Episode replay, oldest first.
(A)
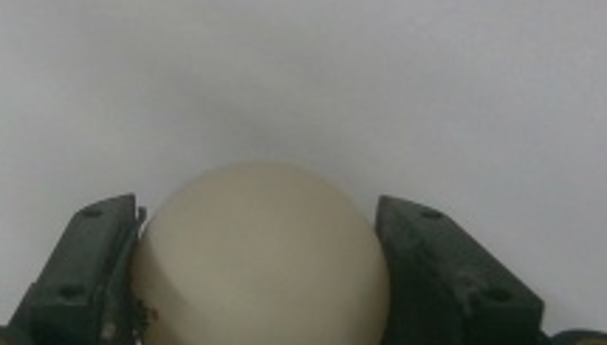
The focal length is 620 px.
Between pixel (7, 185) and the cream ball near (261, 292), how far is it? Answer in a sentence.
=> The segment joining the cream ball near (261, 292) and pixel (7, 185) has a length of 112 mm.
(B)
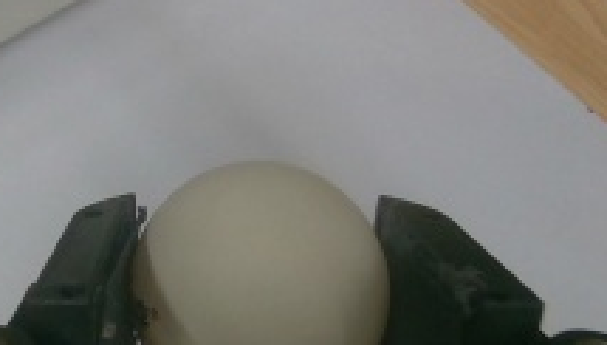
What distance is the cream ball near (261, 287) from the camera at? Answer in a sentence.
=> The cream ball near (261, 287) lies at roughly 86 mm from the camera.
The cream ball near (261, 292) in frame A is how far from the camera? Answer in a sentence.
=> From where the picture was taken, the cream ball near (261, 292) in frame A is about 80 mm away.
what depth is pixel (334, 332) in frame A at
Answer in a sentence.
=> The image puts pixel (334, 332) in frame A at a depth of 84 mm.
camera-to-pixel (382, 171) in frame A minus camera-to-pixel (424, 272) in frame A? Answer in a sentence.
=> The front-to-back separation from pixel (424, 272) in frame A back to pixel (382, 171) in frame A is 102 mm.
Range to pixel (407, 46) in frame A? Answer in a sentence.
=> The estimated depth of pixel (407, 46) in frame A from the camera is 200 mm.
